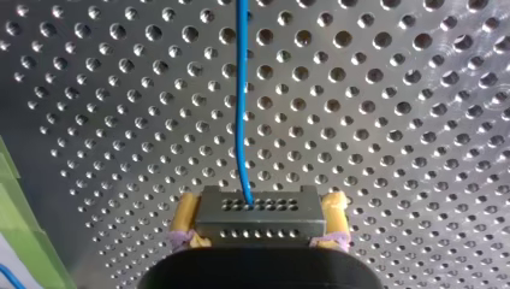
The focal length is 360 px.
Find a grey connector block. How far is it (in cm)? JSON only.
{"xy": [282, 220], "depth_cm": 11.2}
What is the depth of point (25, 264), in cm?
36.3
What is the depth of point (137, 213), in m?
0.29
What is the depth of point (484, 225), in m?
0.27
